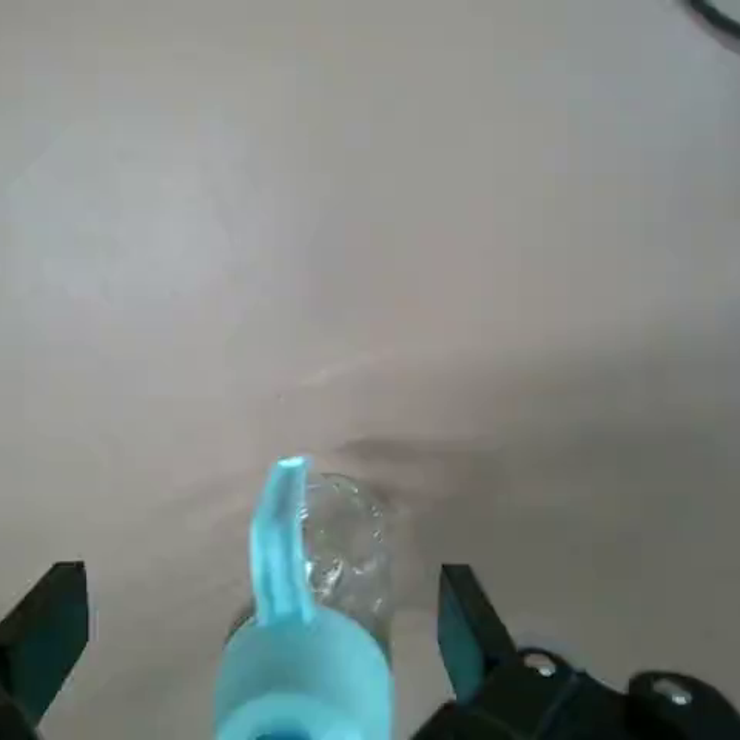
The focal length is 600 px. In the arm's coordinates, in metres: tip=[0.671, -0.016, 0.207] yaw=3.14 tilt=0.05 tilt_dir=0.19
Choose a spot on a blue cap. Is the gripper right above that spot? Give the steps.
Blue cap: at (304, 674)
Where the gripper would land: (308, 414)
Offset right in the image ~ 0.008 m
Offset up in the image ~ -0.049 m
Image right, in the arm's axes = (cos(yaw), sin(yaw)) = (cos(3.14), sin(3.14)) = (-1.000, 0.002)
Image up, in the arm's axes = (-sin(yaw), cos(yaw)) = (-0.002, -1.000)
Move = offset right * image right + offset up * image up = 0.008 * (-1.000, 0.002) + (-0.049) * (-0.002, -1.000) = (-0.008, 0.049) m
Target = tip + move = (0.671, -0.016) + (-0.008, 0.049) = (0.663, 0.033) m
Length of the move = sqrt((-0.008)**2 + 0.049**2) = 0.050 m
Lined up (within 0.02 m)? 0.050 >= 0.02, so no
